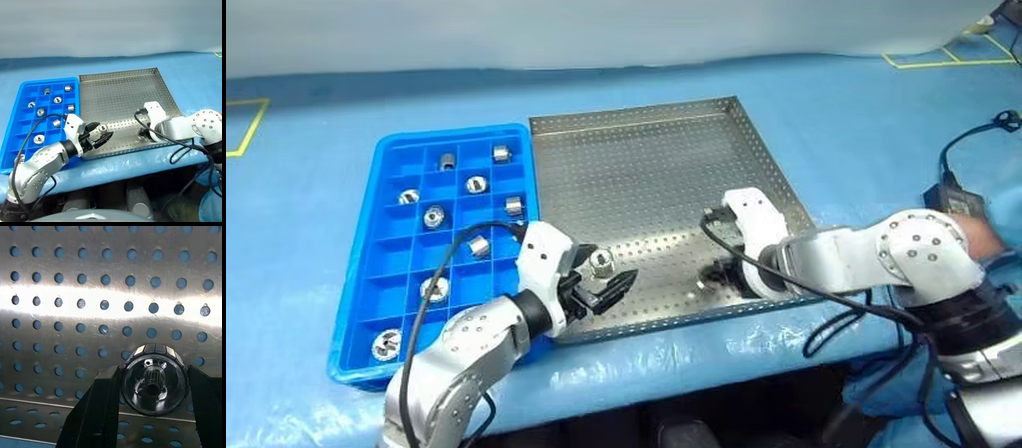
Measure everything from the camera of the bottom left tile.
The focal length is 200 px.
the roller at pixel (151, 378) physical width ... 0.032 m
